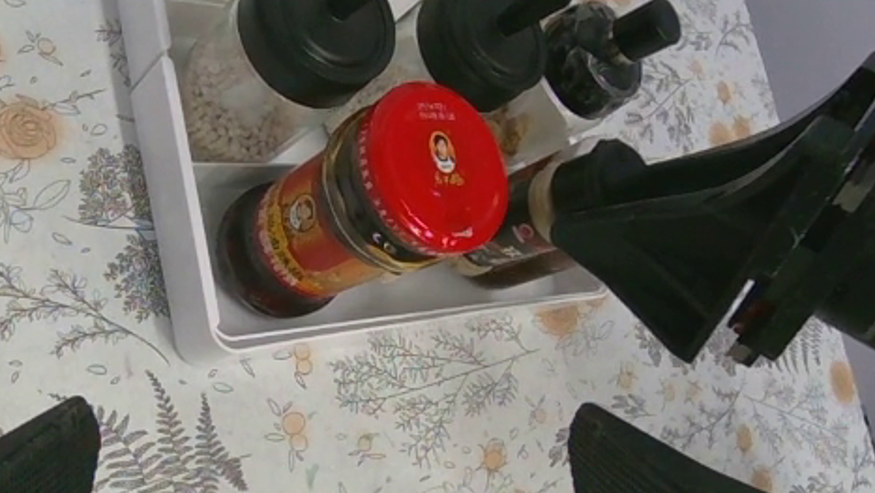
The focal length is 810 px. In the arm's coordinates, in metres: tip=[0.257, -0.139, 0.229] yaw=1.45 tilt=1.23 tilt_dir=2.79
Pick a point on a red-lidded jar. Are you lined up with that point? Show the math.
Red-lidded jar: pixel (390, 203)
Spot straight below the gripper: (41, 486)
Offset right in the image ≈ 0.075 m
Offset up in the image ≈ 0.091 m
Image right, in the arm's axes = (cos(yaw), sin(yaw)) = (cos(1.45), sin(1.45)) = (0.121, 0.993)
Image up, in the arm's axes = (-sin(yaw), cos(yaw)) = (-0.993, 0.121)
Move = offset right × image right + offset up × image up = 0.075 × (0.121, 0.993) + 0.091 × (-0.993, 0.121) = (-0.081, 0.085) m
New position = tip + move = (0.257, -0.139) + (-0.081, 0.085) = (0.176, -0.054) m
Distance to move = √((-0.081)² + 0.085²) = 0.117 m
Lined up (within 0.02 m)? 0.117 ≥ 0.02, so no
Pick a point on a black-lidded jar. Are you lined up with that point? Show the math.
Black-lidded jar: pixel (295, 47)
Spot straight below the gripper: (41, 486)
Offset right in the image ≈ 0.049 m
Offset up in the image ≈ 0.158 m
Image right, in the arm's axes = (cos(yaw), sin(yaw)) = (cos(1.45), sin(1.45)) = (0.121, 0.993)
Image up, in the arm's axes = (-sin(yaw), cos(yaw)) = (-0.993, 0.121)
Move = offset right × image right + offset up × image up = 0.049 × (0.121, 0.993) + 0.158 × (-0.993, 0.121) = (-0.151, 0.068) m
New position = tip + move = (0.257, -0.139) + (-0.151, 0.068) = (0.106, -0.071) m
Distance to move = √((-0.151)² + 0.068²) = 0.166 m
Lined up (within 0.02 m)? 0.166 ≥ 0.02, so no
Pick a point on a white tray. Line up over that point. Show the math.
White tray: pixel (180, 180)
Spot straight below the gripper: (41, 486)
Offset right in the image ≈ 0.035 m
Offset up in the image ≈ 0.128 m
Image right, in the arm's axes = (cos(yaw), sin(yaw)) = (cos(1.45), sin(1.45)) = (0.121, 0.993)
Image up, in the arm's axes = (-sin(yaw), cos(yaw)) = (-0.993, 0.121)
Move = offset right × image right + offset up × image up = 0.035 × (0.121, 0.993) + 0.128 × (-0.993, 0.121) = (-0.123, 0.050) m
New position = tip + move = (0.257, -0.139) + (-0.123, 0.050) = (0.134, -0.089) m
Distance to move = √((-0.123)² + 0.050²) = 0.133 m
Already lined up (within 0.02 m)? 0.133 ≥ 0.02, so no
